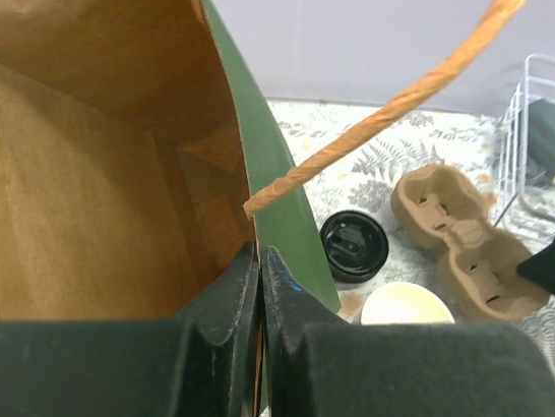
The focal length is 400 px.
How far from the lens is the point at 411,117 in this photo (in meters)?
0.69

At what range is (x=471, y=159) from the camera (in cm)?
65.1

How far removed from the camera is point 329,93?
71.2 centimetres

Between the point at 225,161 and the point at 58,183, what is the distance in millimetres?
181

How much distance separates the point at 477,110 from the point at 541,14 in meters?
0.17

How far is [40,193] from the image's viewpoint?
205mm

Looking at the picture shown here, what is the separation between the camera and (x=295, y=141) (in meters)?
0.65

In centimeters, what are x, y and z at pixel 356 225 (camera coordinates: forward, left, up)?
(52.7, -10.3, -2.2)

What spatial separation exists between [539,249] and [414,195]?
198 millimetres

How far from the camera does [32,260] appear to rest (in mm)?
191

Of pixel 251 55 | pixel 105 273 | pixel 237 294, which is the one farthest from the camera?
pixel 251 55

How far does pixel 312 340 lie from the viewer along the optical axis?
1.52 inches

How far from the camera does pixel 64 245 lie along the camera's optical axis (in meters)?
0.21

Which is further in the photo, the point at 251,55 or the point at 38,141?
the point at 251,55

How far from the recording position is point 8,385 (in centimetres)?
3.0

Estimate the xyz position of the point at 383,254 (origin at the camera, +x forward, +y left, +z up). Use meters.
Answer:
(0.504, -0.133, -0.058)

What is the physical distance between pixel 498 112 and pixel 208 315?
76.9 cm

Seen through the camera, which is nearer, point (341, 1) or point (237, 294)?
point (237, 294)

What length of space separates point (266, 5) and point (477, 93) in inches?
15.47

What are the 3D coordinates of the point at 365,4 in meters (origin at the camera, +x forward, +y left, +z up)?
(0.578, -0.128, 0.296)

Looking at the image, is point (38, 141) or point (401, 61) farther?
point (401, 61)

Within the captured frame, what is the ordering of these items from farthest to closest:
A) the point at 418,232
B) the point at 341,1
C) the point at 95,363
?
the point at 341,1
the point at 418,232
the point at 95,363

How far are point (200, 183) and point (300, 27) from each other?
36.1 centimetres
